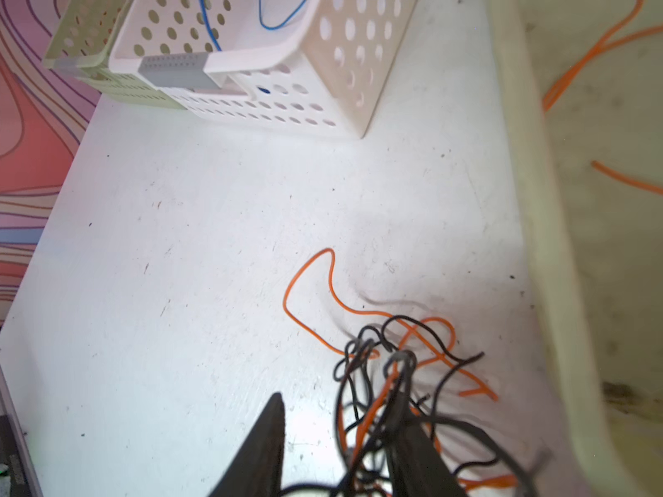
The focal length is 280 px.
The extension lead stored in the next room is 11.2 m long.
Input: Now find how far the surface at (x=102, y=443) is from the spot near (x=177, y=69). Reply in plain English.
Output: 299 mm or so.
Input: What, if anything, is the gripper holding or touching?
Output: It seems to be holding or touching a tangle of black and orange cords.
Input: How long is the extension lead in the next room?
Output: 11.2 m
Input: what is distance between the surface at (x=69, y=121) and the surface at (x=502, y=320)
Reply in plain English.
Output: roughly 688 mm
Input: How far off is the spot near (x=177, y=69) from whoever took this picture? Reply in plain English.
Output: I'd say 161 mm.
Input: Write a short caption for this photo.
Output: Tangled cords and plastic bins on a white table
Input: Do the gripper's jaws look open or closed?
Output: The two dark jaws at the bottom edge look slightly open, with a narrow gap between them.
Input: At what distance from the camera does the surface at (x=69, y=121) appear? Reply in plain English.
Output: The camera is 484 mm from the surface at (x=69, y=121).
